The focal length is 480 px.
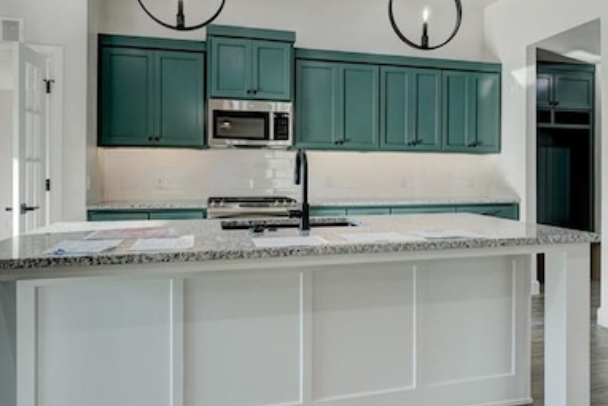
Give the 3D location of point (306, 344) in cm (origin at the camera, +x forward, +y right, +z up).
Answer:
(223, 2, -64)

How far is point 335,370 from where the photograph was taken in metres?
2.29

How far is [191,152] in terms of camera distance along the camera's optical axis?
15.5 ft

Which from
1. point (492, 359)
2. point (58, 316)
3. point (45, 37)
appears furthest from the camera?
point (45, 37)

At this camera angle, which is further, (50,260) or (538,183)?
(538,183)

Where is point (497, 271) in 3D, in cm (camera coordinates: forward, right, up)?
(245, 100, -35)

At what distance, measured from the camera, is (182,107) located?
170 inches

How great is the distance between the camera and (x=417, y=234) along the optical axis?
2.13m

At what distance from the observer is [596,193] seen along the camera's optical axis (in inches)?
216

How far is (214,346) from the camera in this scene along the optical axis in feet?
7.09

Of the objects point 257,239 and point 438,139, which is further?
point 438,139

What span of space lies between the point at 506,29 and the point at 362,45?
1546 mm

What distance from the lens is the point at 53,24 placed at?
3.74 metres

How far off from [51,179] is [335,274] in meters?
2.65

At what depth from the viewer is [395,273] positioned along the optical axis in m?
2.33

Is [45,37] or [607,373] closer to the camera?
[607,373]

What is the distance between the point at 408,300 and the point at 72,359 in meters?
1.50

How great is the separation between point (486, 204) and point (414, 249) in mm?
3175

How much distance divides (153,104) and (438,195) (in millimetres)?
3129

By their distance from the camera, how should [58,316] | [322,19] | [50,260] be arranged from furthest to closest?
[322,19], [58,316], [50,260]

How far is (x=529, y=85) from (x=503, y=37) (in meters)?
0.69

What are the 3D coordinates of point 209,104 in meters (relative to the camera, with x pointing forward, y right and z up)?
(4.33, -0.85, 0.90)

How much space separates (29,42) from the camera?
371cm
